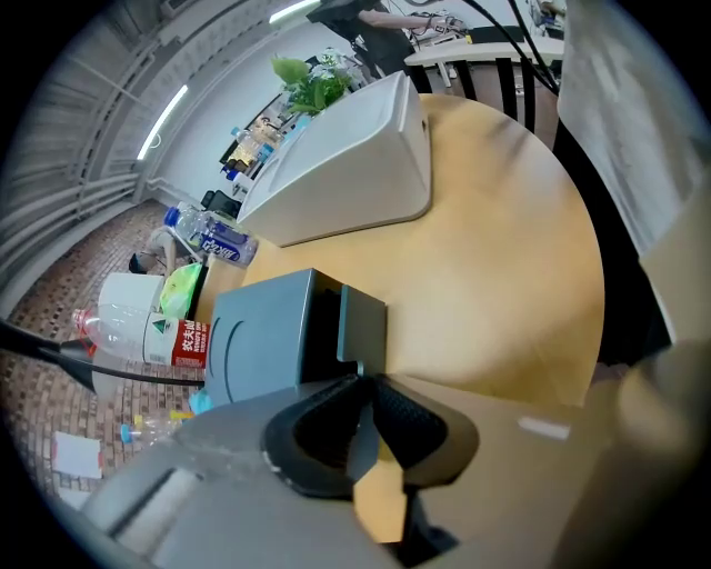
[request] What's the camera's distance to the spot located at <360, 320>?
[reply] It's roughly 116 mm from the lens.
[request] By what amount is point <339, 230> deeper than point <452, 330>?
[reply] Estimated 88 mm.
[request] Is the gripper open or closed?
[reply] The gripper's dark fingertips look closed or very nearly closed.
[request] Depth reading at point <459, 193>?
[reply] I'd say 118 mm.
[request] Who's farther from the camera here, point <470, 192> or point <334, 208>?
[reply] The more distant is point <334, 208>.
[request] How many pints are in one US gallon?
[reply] There are 8 pints in one US gallon.
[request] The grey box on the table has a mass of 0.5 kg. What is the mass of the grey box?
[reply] The grey box has a mass of 0.5 kg.
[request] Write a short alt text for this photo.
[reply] A fisheye view from a gripper over a round wooden table with a grey box, a white container and plastic bottles in a room with a brick-patterned floor.
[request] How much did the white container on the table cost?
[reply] Can't tell from the photo.
